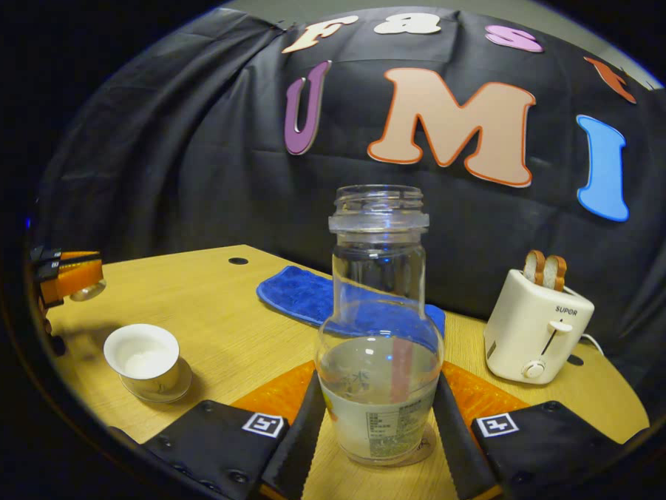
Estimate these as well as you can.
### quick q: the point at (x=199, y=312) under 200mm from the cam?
nope

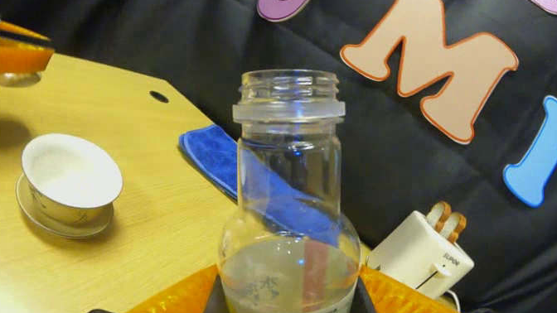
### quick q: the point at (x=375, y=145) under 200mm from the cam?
nope

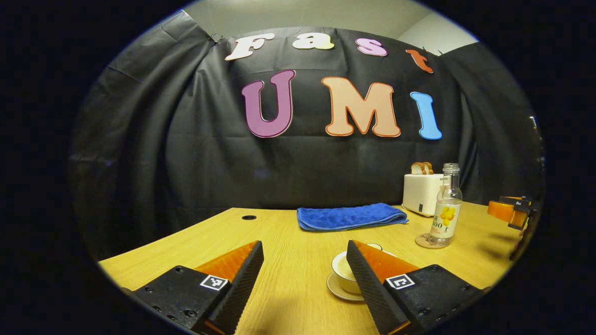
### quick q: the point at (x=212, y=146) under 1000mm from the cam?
yep

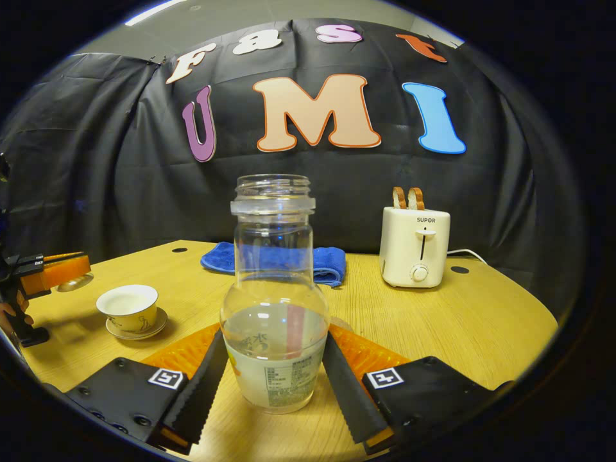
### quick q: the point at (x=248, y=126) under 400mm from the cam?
nope

